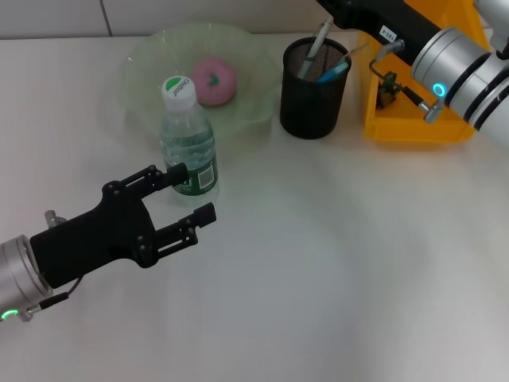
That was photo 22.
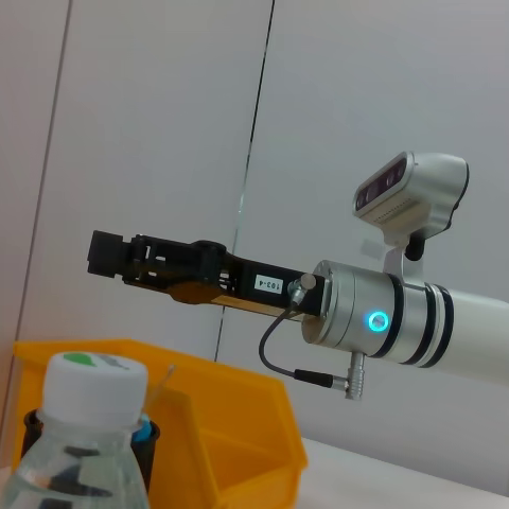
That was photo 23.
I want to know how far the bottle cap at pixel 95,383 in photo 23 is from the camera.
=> Approximately 196 mm.
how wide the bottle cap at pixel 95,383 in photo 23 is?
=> Approximately 31 mm.
